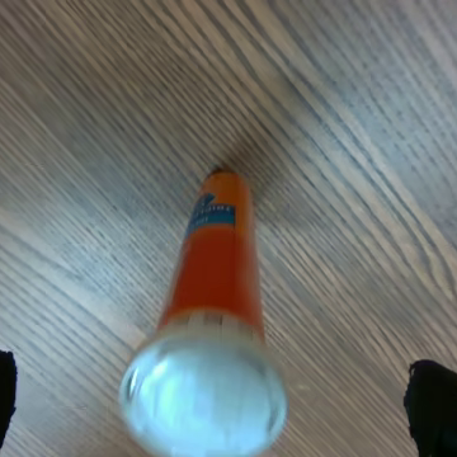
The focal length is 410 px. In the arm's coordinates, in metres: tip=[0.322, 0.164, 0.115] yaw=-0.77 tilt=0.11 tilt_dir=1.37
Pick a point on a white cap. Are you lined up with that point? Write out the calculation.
White cap: pixel (203, 397)
Spot straight below the gripper: (205, 375)
Gap right in the picture ≈ 0.000 m
Gap up in the picture ≈ 0.006 m, ignoring height (the point only appears below the landing spot because of the viewpoint)
Picture right, in the arm's axes = (cos(yaw), sin(yaw)) = (cos(-0.77), sin(-0.77)) = (0.718, -0.696)
Picture up, in the arm's axes = (-sin(yaw), cos(yaw)) = (0.696, 0.718)
Move = gap right × picture right + gap up × picture up = 0.000 × (0.718, -0.696) + 0.006 × (0.696, 0.718) = (0.004, 0.004) m
Target = tip + move = (0.322, 0.164) + (0.004, 0.004) = (0.326, 0.168) m
Length of the move = √(0.004² + 0.004²) = 0.006 m
Lined up (within 0.02 m)? 0.006 < 0.02, so yes
